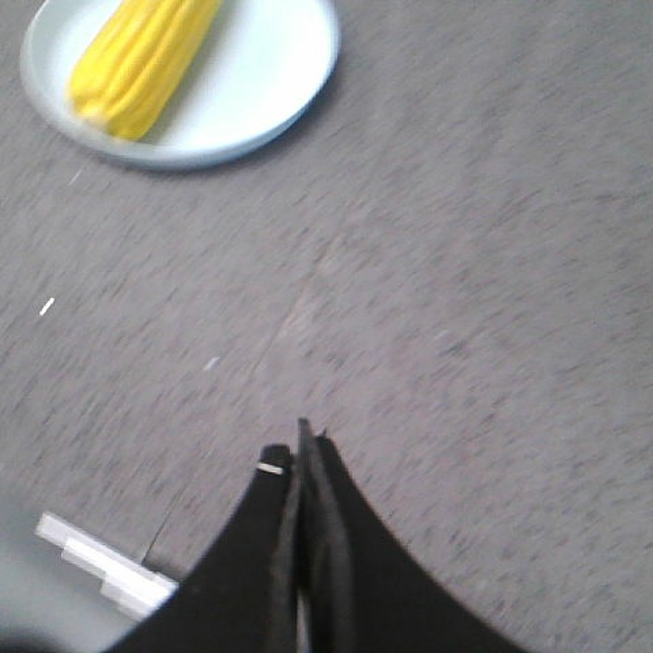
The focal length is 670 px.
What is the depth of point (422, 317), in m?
0.334
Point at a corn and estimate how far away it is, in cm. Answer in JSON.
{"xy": [132, 68], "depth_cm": 35.2}
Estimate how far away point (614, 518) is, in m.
0.286
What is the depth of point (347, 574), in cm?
7.4
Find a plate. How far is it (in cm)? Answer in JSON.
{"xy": [268, 55], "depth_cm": 42.7}
